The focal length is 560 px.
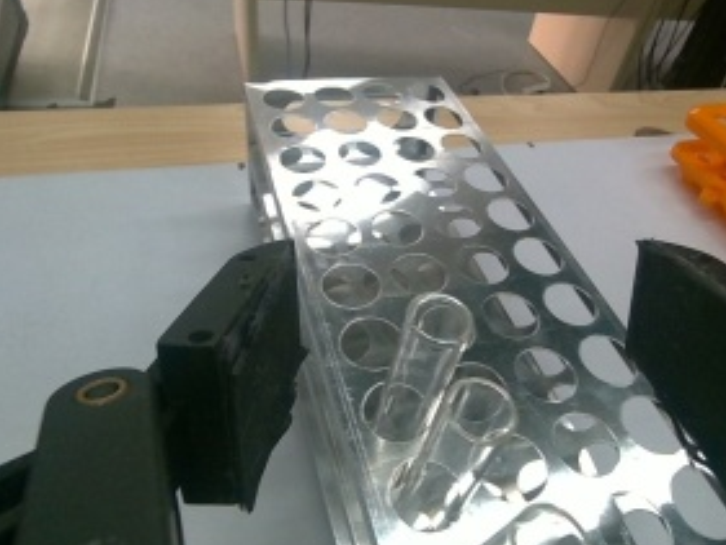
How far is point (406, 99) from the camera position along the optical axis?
269 mm

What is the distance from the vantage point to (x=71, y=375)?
0.233 meters

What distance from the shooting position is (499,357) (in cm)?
16.7

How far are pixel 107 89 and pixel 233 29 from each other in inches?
21.59

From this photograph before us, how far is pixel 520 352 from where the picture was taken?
0.169 meters

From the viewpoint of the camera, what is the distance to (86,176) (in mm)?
320

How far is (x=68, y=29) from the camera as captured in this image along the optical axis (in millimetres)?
1869

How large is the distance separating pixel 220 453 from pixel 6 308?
22.6 centimetres

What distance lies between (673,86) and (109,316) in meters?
1.507

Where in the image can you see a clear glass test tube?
(430, 409)

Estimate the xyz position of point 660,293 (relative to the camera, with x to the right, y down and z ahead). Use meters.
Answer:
(0.051, 0.004, 0.093)

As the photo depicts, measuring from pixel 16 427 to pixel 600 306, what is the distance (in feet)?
0.710

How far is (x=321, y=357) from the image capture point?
163 mm

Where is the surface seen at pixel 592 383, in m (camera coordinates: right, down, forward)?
(0.069, 0.033, 0.163)

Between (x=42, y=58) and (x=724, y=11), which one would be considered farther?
(x=42, y=58)

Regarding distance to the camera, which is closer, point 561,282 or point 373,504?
point 373,504

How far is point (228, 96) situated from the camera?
1.678 m

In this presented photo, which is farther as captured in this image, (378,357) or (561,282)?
(561,282)
